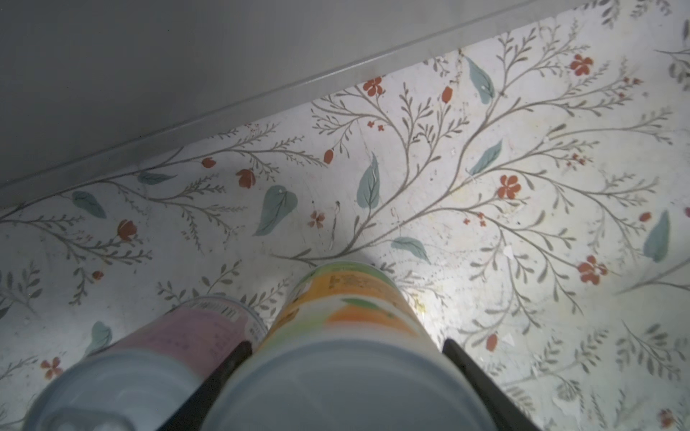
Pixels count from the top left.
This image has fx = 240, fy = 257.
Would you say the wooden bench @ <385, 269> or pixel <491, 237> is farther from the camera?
This image doesn't seem to have a wooden bench in it.

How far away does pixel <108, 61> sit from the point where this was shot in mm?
79 mm

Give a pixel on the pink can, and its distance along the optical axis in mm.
<179, 336>, 99 mm

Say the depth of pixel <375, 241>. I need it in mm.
153 mm

